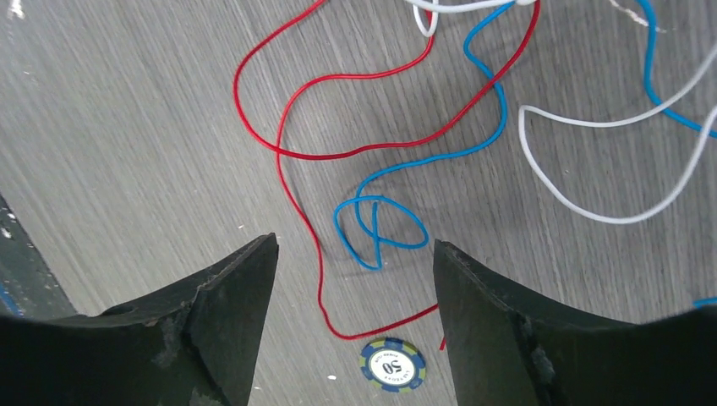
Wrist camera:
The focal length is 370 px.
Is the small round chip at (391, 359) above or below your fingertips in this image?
below
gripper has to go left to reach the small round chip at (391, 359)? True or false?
false
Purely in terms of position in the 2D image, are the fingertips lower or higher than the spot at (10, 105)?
lower
